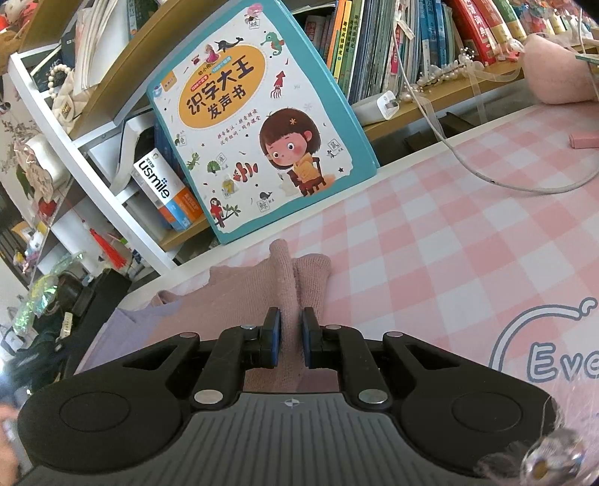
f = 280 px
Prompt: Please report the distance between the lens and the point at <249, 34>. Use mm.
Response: Close to 266 millimetres.

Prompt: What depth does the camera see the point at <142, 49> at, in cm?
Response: Around 28.0 centimetres.

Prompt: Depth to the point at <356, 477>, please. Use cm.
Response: Around 3.3 centimetres.

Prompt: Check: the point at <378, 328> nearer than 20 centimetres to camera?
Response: yes

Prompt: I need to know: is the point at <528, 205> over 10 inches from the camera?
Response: no

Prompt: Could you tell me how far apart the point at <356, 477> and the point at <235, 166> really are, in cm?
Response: Around 35.0 centimetres.

